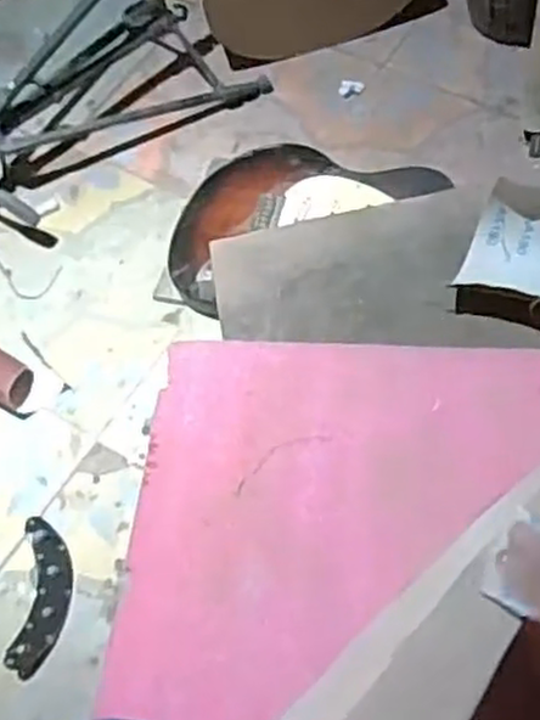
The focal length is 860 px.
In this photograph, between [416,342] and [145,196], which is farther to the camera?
[145,196]

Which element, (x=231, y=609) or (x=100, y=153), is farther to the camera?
(x=100, y=153)

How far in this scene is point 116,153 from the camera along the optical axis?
4.881ft

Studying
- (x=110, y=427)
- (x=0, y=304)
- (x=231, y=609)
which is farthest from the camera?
(x=0, y=304)

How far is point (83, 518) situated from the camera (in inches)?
47.58

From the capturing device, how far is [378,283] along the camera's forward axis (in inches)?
31.97

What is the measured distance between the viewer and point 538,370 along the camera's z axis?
0.73 meters

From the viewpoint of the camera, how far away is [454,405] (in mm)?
730

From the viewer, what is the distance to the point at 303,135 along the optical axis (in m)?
1.42

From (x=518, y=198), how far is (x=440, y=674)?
0.53m

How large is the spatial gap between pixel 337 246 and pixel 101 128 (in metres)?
0.81

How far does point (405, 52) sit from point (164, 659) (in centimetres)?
112.6

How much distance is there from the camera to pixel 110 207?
1.42 meters

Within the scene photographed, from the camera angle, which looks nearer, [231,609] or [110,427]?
[231,609]

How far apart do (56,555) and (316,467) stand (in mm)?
558

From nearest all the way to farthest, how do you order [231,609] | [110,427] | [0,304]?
1. [231,609]
2. [110,427]
3. [0,304]

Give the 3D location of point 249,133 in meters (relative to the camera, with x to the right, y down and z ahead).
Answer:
(-0.030, -0.383, 1.440)

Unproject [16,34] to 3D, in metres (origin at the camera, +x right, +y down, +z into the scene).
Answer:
(-0.466, -0.613, 1.661)

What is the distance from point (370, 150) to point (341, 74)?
0.611 ft

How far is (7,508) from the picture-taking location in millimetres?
1237

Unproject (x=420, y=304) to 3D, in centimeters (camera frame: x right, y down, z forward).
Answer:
(14.2, -5.2, 79.0)

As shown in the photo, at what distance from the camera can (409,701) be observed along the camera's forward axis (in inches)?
12.22

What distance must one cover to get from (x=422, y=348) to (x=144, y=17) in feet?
3.22
